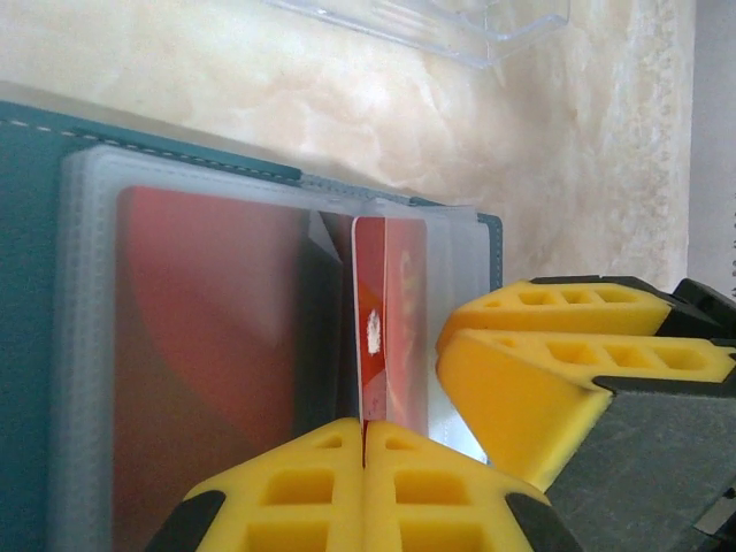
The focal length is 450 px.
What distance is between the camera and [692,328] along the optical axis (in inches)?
4.90

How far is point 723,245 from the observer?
0.555m

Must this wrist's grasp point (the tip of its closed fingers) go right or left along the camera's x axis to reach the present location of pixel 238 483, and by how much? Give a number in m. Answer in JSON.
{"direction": "left", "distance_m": 0.019}

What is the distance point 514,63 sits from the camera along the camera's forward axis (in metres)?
0.188

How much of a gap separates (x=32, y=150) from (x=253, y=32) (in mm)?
52

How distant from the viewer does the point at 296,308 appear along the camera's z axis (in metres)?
0.098

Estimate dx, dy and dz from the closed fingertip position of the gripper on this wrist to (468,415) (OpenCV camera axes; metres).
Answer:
(0.026, 0.000, 0.020)

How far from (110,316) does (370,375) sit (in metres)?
0.053

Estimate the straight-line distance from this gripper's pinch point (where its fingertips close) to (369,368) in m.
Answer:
0.016

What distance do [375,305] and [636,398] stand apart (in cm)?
5.6

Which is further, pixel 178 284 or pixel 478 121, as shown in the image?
pixel 478 121

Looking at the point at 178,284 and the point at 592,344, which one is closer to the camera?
the point at 178,284

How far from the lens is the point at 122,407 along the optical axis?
0.245 ft

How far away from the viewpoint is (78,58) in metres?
0.075

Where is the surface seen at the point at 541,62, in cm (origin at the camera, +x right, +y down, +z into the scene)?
(8.4, -10.1, 20.8)

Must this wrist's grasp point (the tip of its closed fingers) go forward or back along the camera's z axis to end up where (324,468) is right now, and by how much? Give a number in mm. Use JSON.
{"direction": "back", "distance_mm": 23}

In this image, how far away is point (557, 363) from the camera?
101 mm

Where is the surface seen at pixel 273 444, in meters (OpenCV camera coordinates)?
(-0.018, 0.035, 0.095)

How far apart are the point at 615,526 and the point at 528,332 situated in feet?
0.155

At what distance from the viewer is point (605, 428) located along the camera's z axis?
0.307ft

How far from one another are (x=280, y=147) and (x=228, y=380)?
2.10 inches

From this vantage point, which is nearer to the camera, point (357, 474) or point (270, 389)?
point (357, 474)

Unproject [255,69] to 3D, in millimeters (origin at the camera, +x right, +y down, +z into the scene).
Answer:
(-23, -46, 99)

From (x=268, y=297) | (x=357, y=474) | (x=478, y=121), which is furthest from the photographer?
(x=478, y=121)

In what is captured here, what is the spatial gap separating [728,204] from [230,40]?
0.663 meters

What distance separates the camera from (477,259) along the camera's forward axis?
0.148 metres

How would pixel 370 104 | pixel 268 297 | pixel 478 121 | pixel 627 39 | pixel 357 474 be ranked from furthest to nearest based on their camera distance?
1. pixel 627 39
2. pixel 478 121
3. pixel 370 104
4. pixel 268 297
5. pixel 357 474
